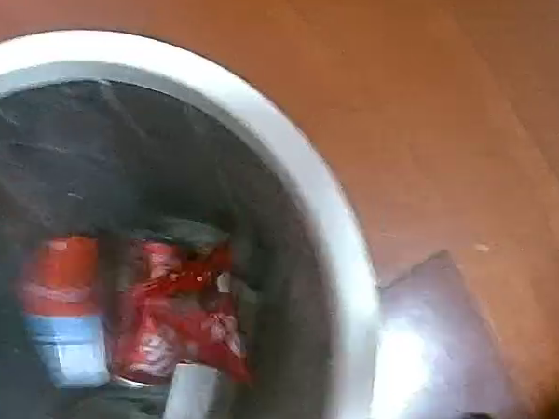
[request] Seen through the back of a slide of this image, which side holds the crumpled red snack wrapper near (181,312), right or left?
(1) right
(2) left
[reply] 1
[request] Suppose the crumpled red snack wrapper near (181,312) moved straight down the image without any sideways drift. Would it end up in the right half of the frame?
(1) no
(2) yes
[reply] 1
